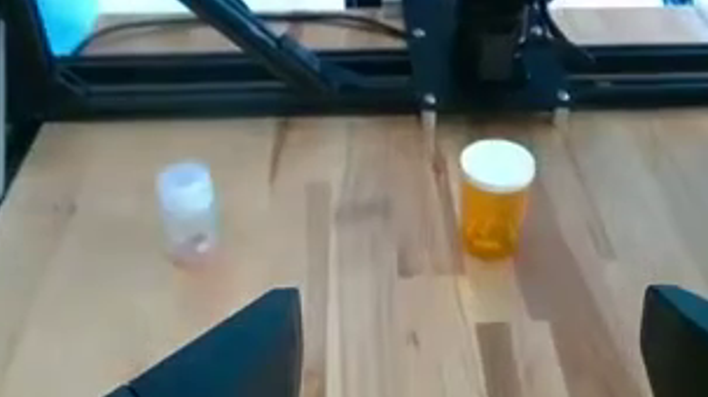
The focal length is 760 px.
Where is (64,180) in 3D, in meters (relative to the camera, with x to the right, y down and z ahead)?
(-0.208, -0.013, 0.562)

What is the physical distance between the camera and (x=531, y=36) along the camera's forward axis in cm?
63.7

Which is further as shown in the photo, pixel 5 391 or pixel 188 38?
pixel 188 38

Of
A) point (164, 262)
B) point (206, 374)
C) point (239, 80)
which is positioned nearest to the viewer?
point (206, 374)

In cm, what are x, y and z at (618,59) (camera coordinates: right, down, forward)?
(23.2, -12.2, 64.4)

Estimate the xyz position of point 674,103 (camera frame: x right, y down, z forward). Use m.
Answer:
(0.270, -0.080, 0.616)

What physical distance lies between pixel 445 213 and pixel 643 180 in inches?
6.04

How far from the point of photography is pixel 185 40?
70.3 cm

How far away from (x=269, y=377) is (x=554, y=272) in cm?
41.5

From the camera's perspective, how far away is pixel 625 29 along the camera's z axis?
0.71 meters

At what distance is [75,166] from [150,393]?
53.4cm

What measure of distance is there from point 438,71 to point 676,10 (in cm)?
29.0

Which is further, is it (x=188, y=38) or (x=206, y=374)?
(x=188, y=38)

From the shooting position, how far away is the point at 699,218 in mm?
511

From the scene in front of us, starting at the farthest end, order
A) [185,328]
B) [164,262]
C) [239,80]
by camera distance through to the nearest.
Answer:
1. [239,80]
2. [164,262]
3. [185,328]

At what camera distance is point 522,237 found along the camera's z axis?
1.651ft

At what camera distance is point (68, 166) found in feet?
1.88

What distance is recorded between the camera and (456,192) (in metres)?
0.54

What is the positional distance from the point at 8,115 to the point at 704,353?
1.979 ft

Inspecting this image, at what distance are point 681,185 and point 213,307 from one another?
340 millimetres

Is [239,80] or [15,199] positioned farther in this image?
[239,80]

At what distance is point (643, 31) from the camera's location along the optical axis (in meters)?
0.70

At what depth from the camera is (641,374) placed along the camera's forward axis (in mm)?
416
